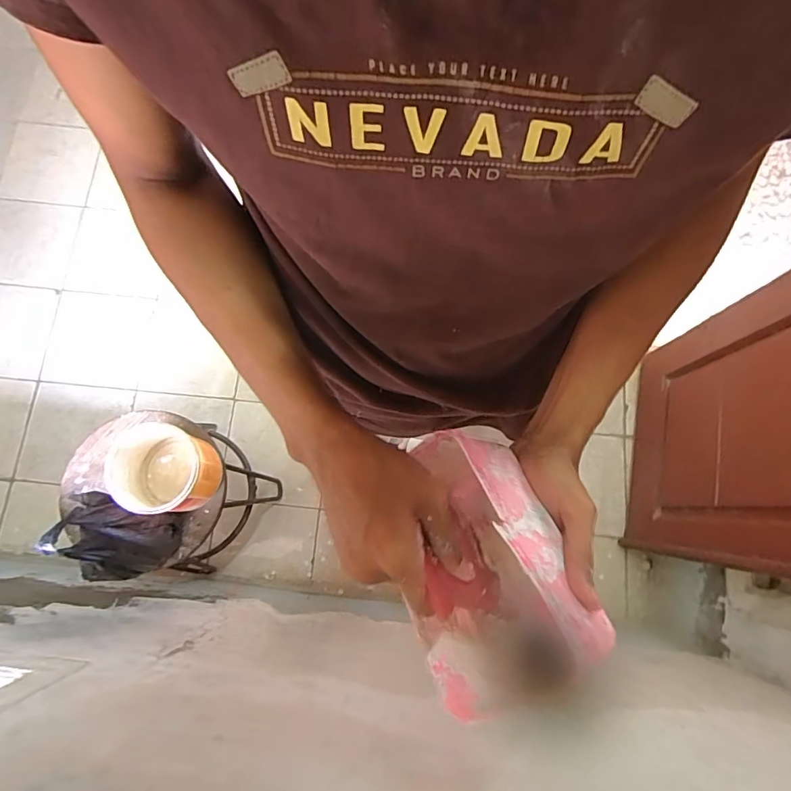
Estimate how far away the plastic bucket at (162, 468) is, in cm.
92.9
